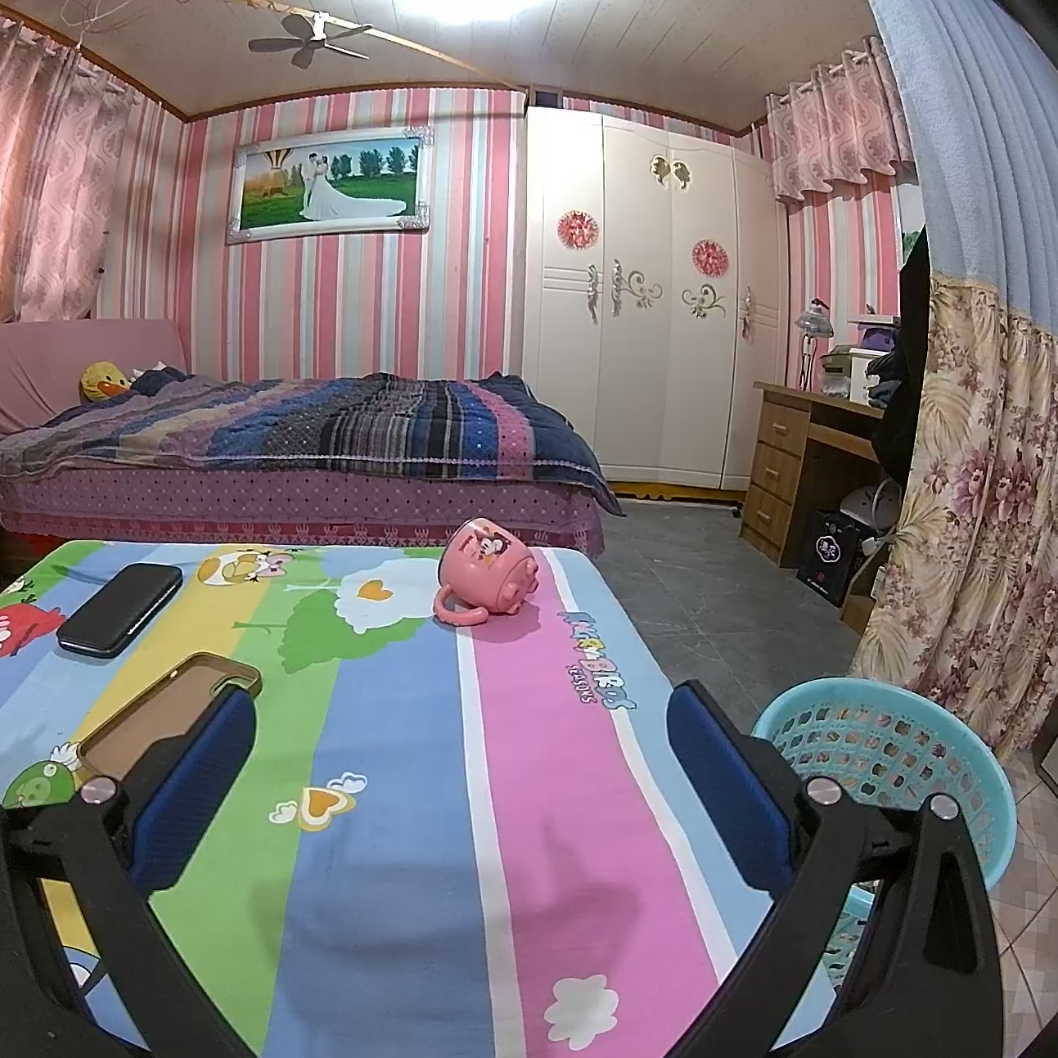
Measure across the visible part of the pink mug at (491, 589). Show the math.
Real span ≈ 8.7 cm
Endpoints: (444, 551), (518, 611)
Apparent span = √((518 − 444)² + (611 − 551)²) = 95 px
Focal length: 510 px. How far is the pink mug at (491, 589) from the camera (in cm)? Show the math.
Distance from the camera = focal length × real span / apparent span = 510 × 8.7 / 95 = 46.7 cm
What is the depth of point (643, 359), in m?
2.407
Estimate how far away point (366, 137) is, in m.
2.437
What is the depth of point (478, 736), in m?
0.317
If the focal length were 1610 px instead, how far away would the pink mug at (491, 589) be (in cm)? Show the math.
Distance from the camera = focal length × real span / apparent span = 1610 × 8.7 / 95 = 147.4 cm
